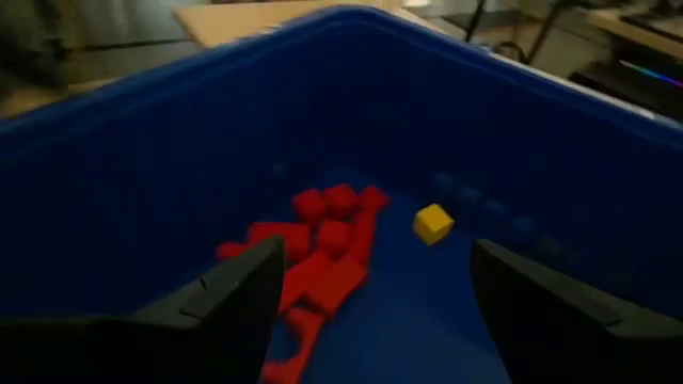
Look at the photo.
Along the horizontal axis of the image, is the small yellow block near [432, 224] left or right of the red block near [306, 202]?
Right
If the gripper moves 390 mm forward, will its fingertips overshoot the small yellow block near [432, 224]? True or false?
True
